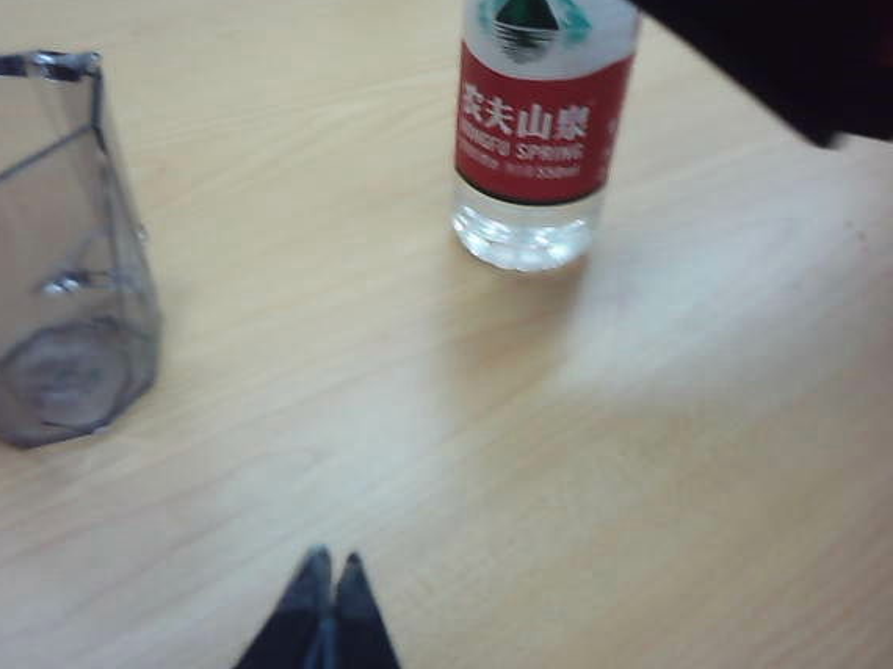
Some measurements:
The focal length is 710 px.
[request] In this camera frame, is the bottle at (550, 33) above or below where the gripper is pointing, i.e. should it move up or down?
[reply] up
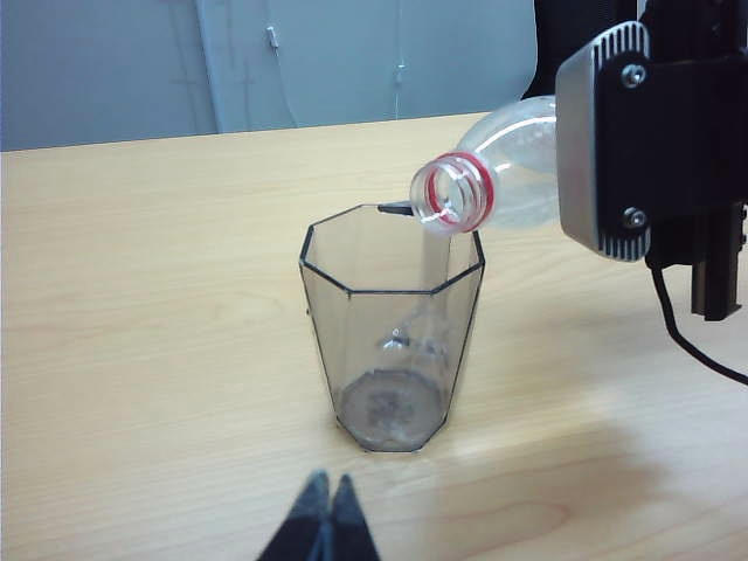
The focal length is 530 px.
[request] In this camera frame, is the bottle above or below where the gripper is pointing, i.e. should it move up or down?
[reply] up
